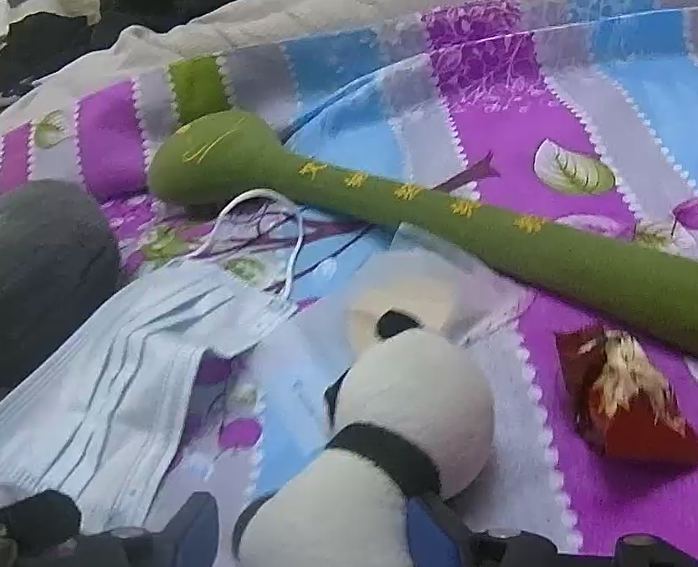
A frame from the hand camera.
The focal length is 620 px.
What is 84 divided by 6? 84 divided by 6 is 14.
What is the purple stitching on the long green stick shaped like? The stitching on the green stick is yellow, not purple, and it forms small star-like marks.
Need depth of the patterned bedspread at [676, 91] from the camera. approx. 14 in
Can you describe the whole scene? Several items are spread over a bedspread with purple, blue and grey stripes and leaf designs. A black and white plush lies near the gripper, with a pleated face mask to its left and a long green stuffed stick behind it. A rounded dark grey object sits at the left edge, and a small red object with a pale, ragged top is on the right.
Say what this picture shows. A robot gripper's view of soft toys, a face mask and a small red object lying on a colourful bedspread.
